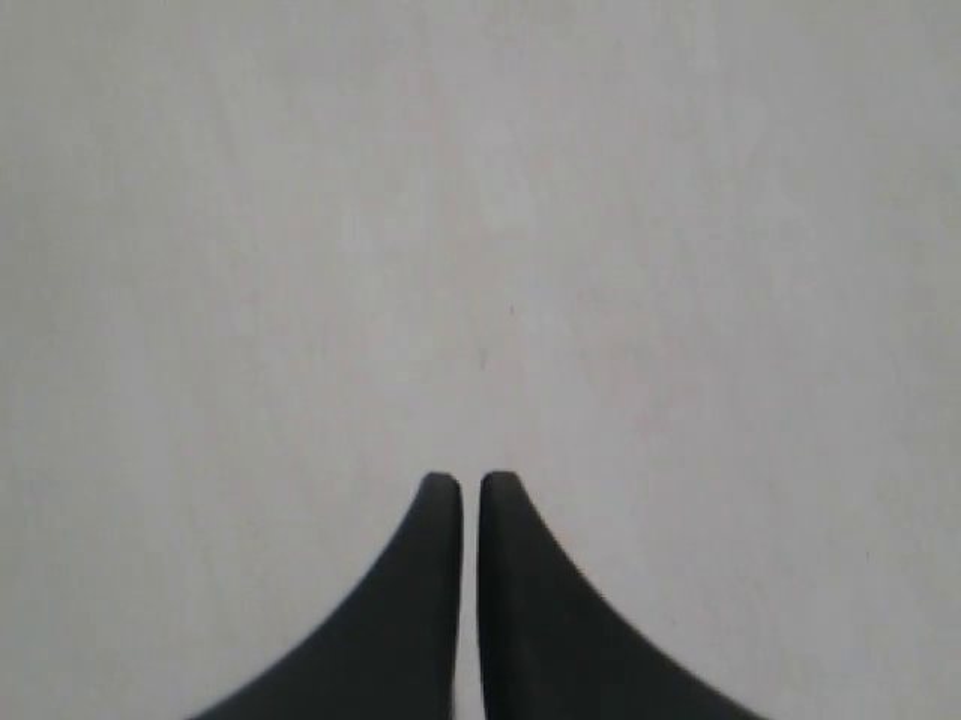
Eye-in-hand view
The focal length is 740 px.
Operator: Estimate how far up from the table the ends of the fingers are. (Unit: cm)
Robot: I'd estimate 18.2 centimetres.
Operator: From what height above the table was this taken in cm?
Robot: It's 30.5 centimetres up.
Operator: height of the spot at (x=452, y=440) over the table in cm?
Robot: It's 0.0 centimetres up.
